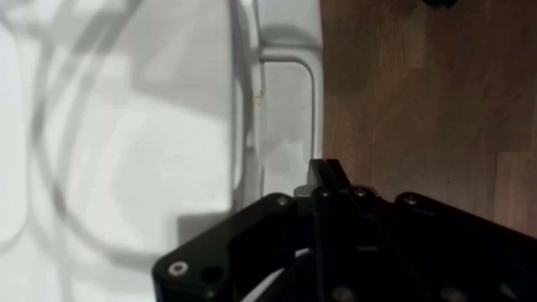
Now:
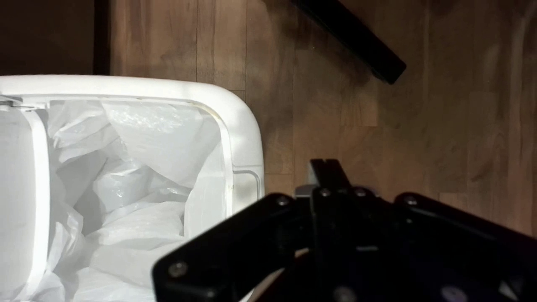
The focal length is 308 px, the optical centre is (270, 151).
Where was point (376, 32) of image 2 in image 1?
out of view
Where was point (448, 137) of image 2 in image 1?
[511, 82]
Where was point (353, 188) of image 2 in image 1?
on the gripper
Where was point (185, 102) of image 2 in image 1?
out of view
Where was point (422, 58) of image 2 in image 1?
out of view
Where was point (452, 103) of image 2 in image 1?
[519, 39]
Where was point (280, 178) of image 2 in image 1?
hidden
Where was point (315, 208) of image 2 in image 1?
on the gripper
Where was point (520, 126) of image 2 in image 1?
out of view
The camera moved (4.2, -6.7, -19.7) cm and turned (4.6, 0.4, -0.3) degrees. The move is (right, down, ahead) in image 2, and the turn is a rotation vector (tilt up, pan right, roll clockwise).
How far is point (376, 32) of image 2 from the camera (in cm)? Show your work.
Match in image 1: out of view, so can't triangulate
Depth by eye ≈ 100.9 cm
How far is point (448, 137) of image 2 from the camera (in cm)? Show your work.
Match in image 1: (511, 82)
Lens distortion: small
Without the rotation = (511, 82) rotated by (-4.6, -0.4, 0.3) degrees = (504, 109)
Disparity in x = 504 - 448 = 56 px
Pixels from centre = 504 - 270 = 234 px
Depth = (focal length * move right - pixels from centre * move ahead) / disparity = (308 * 4.2 - 234 * (-19.7)) / 56 = (1293.6 - (-4609.8)) / 56 = 5903.4 / 56 = 105.4 cm
